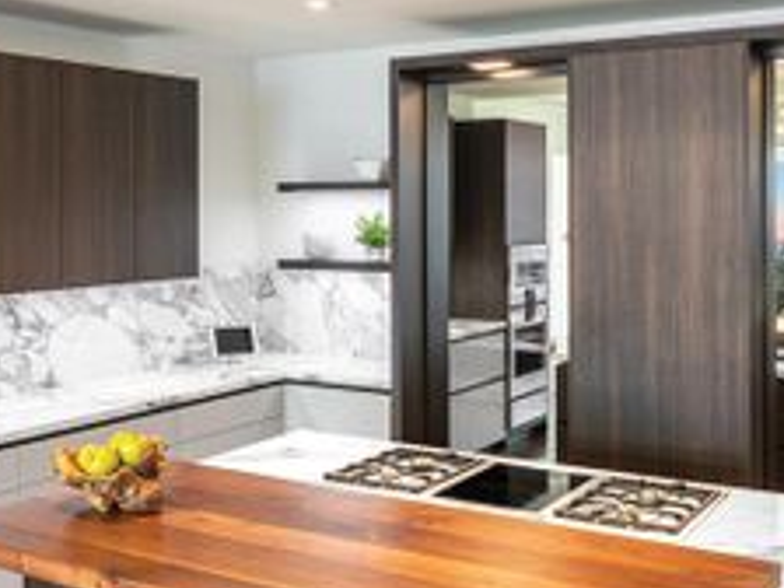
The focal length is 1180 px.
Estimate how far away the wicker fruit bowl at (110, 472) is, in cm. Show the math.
Opposite edges: (53, 464), (168, 464)
Real size ≈ 27.0 cm
Apparent size = 168 − 53 = 115 px
Distance from the camera = focal length × real size / apparent size = 1180 × 27.0 / 115 = 277.0 cm
